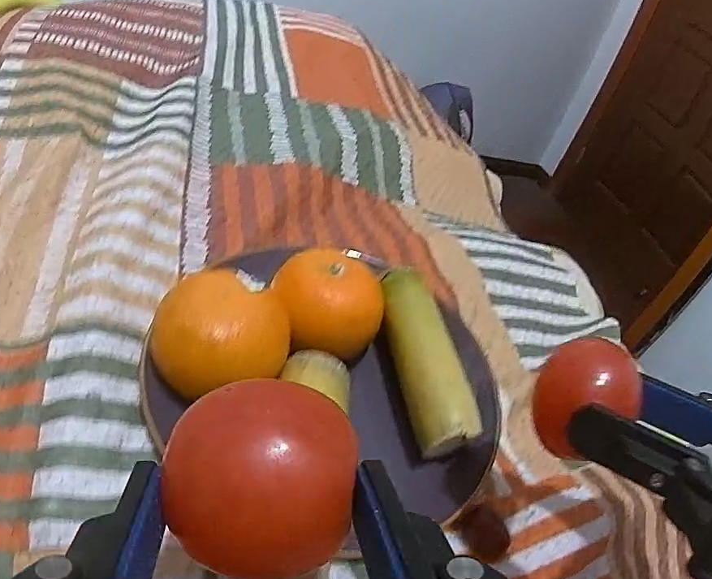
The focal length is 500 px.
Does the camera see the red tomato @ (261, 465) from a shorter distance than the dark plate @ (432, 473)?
yes
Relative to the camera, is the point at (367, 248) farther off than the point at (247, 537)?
yes
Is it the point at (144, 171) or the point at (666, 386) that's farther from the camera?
the point at (144, 171)
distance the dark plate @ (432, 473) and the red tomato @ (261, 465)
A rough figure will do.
165 mm
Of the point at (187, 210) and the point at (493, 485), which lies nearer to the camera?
the point at (493, 485)
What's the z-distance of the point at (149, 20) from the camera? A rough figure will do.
466 mm
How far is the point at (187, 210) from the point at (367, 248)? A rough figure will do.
130 mm
